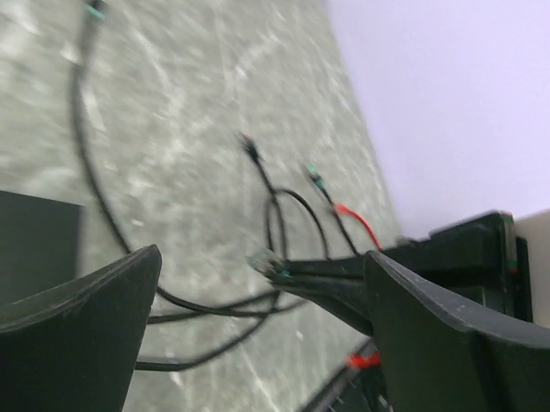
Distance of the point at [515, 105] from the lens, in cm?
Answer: About 66.4 cm.
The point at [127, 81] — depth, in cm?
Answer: Approximately 36.4 cm.
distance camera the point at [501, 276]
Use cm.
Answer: 16.2 cm.
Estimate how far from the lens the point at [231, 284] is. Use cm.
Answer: 39.2 cm, roughly.
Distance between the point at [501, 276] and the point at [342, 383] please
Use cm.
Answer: Close to 38.6 cm.
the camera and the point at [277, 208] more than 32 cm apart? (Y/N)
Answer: Y
